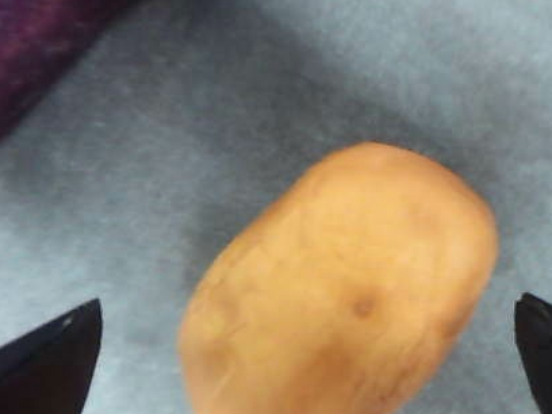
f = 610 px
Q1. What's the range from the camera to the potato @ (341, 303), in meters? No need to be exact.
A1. about 0.13 meters

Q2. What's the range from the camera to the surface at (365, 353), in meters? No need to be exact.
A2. about 0.13 meters

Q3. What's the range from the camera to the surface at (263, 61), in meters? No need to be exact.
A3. about 0.19 meters

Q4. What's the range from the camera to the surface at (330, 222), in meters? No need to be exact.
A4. about 0.13 meters

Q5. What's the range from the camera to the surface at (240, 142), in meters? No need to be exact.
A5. about 0.19 meters

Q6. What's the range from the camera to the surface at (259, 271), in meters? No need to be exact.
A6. about 0.14 meters

